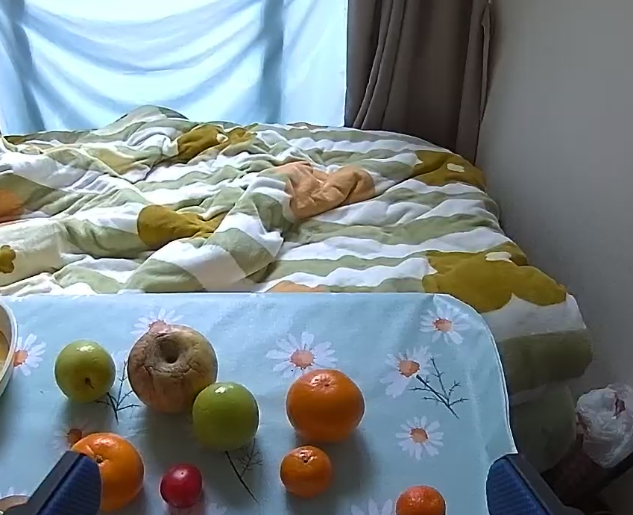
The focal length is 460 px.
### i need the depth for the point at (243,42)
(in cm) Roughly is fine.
about 146 centimetres

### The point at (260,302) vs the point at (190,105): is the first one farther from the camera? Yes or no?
no

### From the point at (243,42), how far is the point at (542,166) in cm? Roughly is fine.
about 104 centimetres

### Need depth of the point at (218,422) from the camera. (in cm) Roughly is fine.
about 31 centimetres

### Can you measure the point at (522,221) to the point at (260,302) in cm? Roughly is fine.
about 92 centimetres

